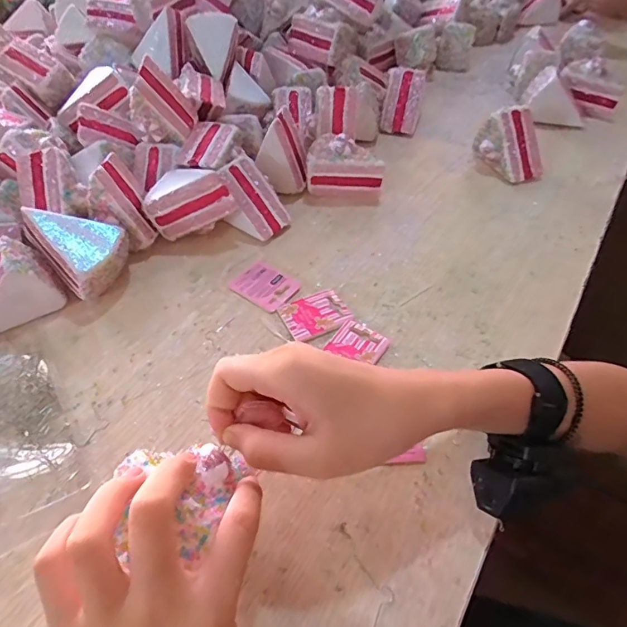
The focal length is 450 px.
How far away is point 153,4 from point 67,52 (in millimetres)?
162

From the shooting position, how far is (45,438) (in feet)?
1.102

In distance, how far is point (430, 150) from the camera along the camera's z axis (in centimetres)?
61.4

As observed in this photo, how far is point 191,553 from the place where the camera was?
211 mm

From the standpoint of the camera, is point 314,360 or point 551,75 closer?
point 314,360

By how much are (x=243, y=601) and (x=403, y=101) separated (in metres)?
0.611

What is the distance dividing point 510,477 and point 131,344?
316 millimetres

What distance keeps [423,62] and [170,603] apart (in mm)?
807

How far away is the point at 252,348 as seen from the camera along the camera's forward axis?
39.5 cm

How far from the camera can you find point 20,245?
0.403 meters

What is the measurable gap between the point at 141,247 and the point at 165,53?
288 mm

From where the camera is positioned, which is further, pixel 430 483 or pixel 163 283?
pixel 163 283

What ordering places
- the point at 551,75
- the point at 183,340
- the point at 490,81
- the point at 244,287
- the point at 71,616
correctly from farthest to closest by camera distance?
the point at 490,81 > the point at 551,75 > the point at 244,287 > the point at 183,340 > the point at 71,616

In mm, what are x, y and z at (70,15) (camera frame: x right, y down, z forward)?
(-353, -433, 648)

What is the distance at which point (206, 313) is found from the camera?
423 millimetres

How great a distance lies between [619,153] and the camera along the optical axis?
594mm

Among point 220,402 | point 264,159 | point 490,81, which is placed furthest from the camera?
point 490,81

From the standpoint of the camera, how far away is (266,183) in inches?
19.46

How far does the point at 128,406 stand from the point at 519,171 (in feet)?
1.663

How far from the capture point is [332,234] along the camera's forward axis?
1.642 ft

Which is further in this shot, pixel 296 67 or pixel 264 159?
pixel 296 67

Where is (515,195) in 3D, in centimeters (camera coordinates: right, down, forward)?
(24.2, -14.1, 53.5)

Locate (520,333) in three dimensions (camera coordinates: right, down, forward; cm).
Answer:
(18.7, 1.8, 40.4)
